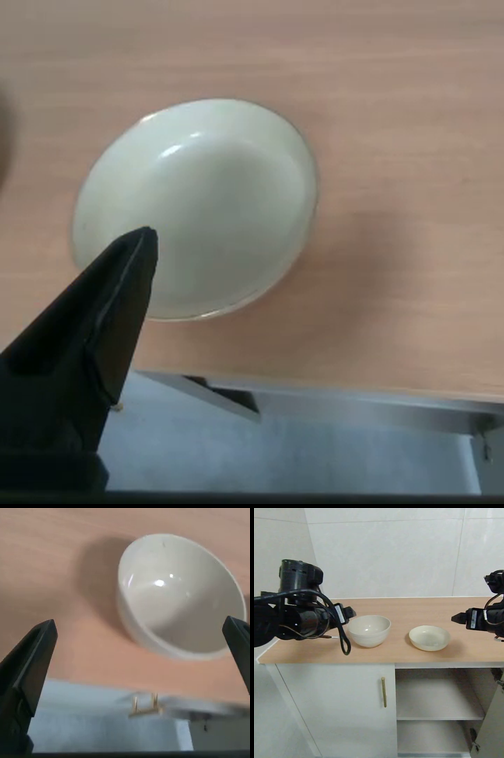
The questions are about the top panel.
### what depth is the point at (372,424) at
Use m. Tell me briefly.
0.836 m, roughly.

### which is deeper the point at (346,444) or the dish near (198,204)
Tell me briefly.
The point at (346,444) is deeper.

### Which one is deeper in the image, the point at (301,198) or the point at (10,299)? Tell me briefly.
Probably the point at (10,299).

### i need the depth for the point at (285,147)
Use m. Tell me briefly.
Approximately 0.278 m.

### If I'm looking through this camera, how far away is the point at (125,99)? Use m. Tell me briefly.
0.346 m.

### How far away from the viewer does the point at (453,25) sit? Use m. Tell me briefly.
About 0.300 m.

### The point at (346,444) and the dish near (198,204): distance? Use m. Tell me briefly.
I'd say 0.784 m.

